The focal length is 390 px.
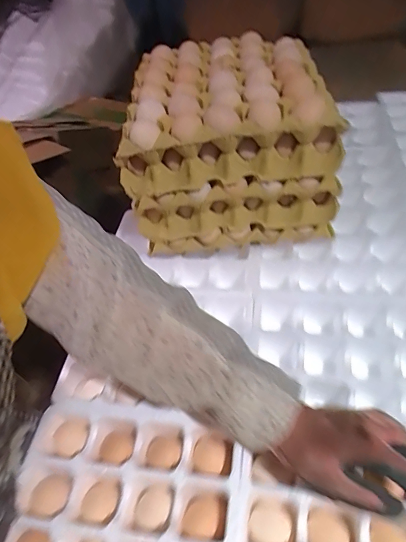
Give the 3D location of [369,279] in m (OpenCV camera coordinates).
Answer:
(0.234, 0.013, 0.551)

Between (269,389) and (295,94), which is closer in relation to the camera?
(269,389)

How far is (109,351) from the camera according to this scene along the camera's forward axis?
1.175ft

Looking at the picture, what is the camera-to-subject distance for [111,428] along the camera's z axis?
47.1cm

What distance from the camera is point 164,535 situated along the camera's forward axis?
0.38 metres

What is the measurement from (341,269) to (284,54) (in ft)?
0.97

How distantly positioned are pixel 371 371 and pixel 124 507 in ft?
1.05

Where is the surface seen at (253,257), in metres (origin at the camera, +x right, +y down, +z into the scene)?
(0.077, -0.021, 0.593)

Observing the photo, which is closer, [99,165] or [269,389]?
[269,389]

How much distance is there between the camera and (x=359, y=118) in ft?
2.39

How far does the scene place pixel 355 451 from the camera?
1.044 ft

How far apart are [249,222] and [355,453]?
338 millimetres

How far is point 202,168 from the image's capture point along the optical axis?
50.0 cm

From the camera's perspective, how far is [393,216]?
599mm

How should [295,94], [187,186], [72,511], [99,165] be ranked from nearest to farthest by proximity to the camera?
[72,511] < [295,94] < [187,186] < [99,165]

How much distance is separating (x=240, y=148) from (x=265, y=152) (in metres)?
0.03

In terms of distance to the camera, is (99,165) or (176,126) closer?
(176,126)

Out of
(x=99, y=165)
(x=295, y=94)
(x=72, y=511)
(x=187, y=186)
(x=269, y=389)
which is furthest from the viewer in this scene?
(x=99, y=165)

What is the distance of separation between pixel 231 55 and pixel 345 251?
31.9 centimetres

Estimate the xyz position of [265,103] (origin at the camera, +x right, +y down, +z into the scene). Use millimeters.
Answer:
(70, -188, 443)

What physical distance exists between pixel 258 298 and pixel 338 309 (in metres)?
0.11

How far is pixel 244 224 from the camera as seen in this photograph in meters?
0.58

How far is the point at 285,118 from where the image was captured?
0.43 m
